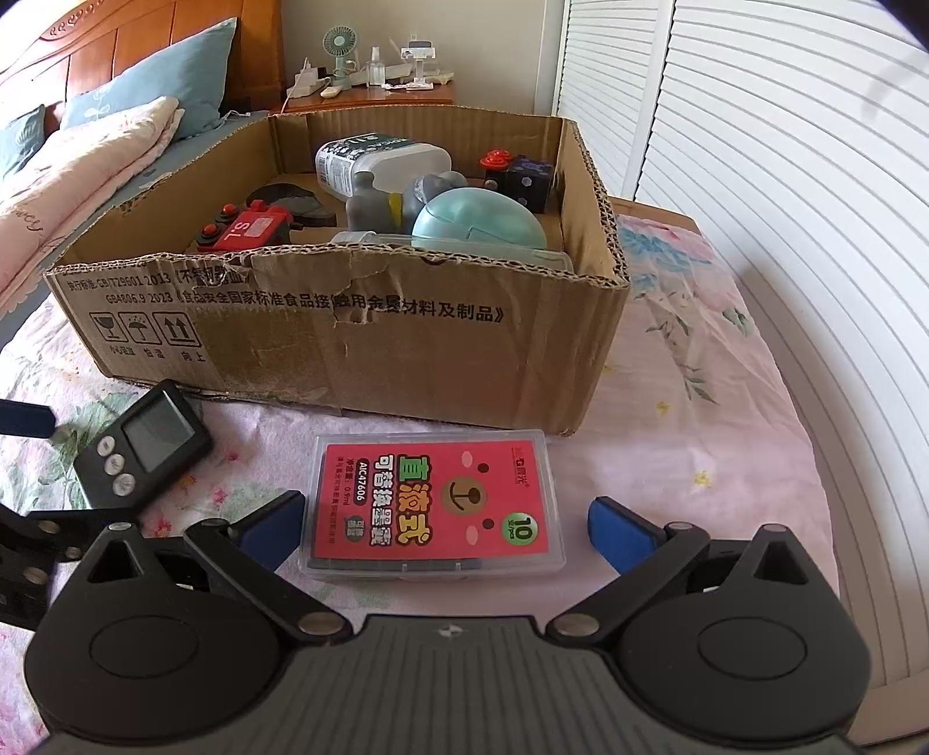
Camera-relative depth: does the white bottle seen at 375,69 move closer or farther to get to the cardboard box seen at 372,329?
[1] closer
[2] farther

[1] closer

To end up at the red label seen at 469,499, does the white bottle have to move farther from the camera or closer to it?
[1] farther
[2] closer

[2] closer

Is the white bottle located up or down from the red label, as seen in the picture?
[1] up
[2] down

[1] up

To reach the cardboard box seen at 372,329 in this image, which way should the red label go vertically?
[1] up
[2] down

[1] up

